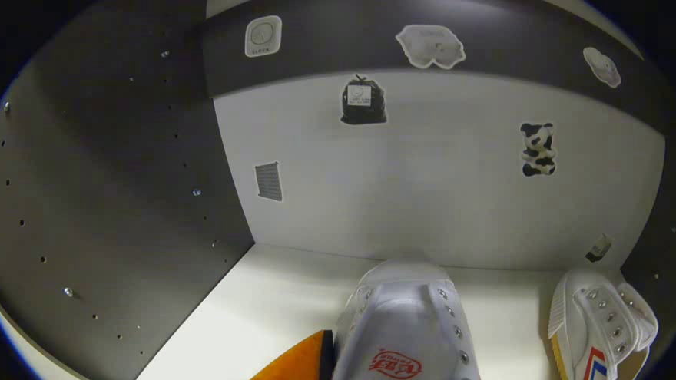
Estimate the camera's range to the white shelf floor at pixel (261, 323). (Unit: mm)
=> 193 mm from the camera.
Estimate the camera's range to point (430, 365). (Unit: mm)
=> 76 mm from the camera.
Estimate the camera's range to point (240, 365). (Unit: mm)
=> 146 mm from the camera.
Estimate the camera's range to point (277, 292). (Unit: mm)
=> 231 mm from the camera.
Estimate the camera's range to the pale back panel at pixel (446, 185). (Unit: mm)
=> 189 mm from the camera.
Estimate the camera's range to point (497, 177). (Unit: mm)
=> 171 mm from the camera.
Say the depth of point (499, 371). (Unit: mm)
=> That's 110 mm.
